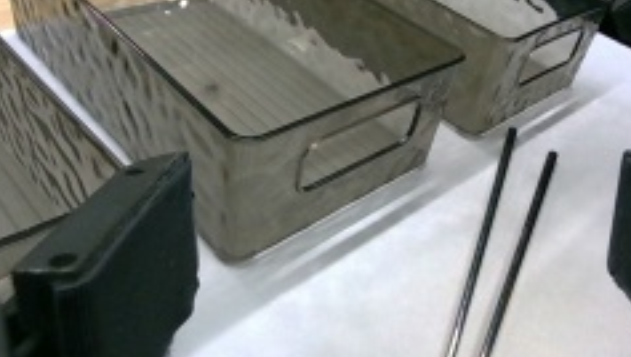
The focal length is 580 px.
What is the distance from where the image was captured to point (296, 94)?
0.389 meters

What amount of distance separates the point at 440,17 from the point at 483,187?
0.112m

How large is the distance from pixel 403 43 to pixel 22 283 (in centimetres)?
29.7

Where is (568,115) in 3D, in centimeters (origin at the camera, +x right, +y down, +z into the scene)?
(19.5, -4.8, 42.9)

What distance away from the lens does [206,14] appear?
0.458 metres

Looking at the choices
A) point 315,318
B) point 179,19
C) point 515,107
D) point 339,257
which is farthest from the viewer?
point 179,19

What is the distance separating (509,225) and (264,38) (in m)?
0.232

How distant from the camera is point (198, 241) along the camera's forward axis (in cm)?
28.5

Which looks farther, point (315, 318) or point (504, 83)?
point (504, 83)

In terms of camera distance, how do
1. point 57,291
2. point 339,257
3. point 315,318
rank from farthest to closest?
point 339,257
point 315,318
point 57,291

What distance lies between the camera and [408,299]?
27.5cm

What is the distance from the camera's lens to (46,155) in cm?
26.3

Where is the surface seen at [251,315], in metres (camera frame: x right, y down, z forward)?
(-0.027, 0.059, 0.257)

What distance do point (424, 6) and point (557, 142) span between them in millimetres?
137

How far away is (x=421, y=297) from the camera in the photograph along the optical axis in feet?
0.911

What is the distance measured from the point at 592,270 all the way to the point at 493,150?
0.343ft

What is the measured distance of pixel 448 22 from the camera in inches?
14.04

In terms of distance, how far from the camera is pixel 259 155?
235mm

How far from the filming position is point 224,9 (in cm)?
46.7

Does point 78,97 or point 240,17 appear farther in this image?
point 240,17

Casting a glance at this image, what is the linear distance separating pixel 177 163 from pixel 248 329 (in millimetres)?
169

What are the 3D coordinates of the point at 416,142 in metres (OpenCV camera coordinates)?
(0.058, -0.021, 0.327)

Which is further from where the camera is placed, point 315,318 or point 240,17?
point 240,17
